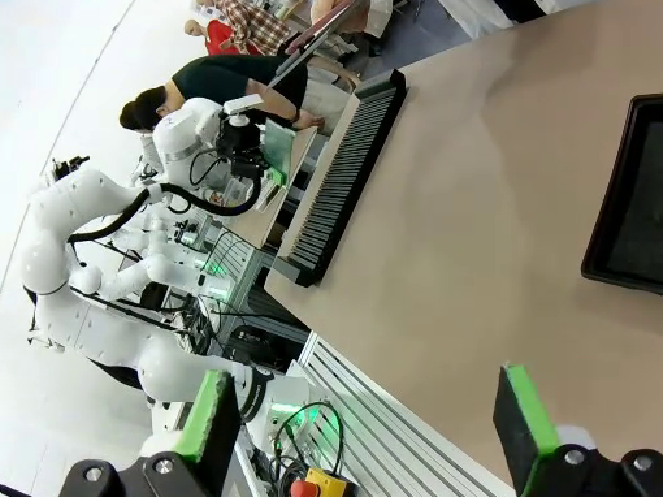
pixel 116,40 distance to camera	4.480 metres
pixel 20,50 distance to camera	4.042 metres
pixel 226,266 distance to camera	2.409 metres
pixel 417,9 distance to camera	3.657 metres
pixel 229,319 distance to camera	2.087 metres
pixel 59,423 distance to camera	3.598 metres
